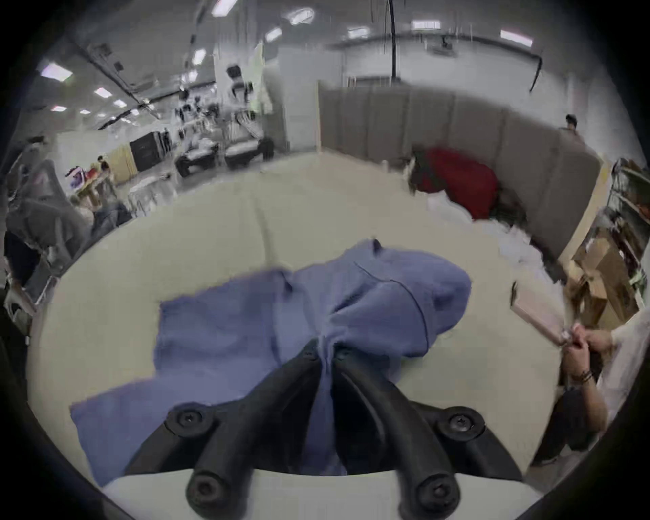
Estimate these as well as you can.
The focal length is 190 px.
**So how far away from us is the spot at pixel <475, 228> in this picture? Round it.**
37 centimeters

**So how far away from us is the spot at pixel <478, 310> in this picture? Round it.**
22 centimeters

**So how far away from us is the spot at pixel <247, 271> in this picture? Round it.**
29 centimeters

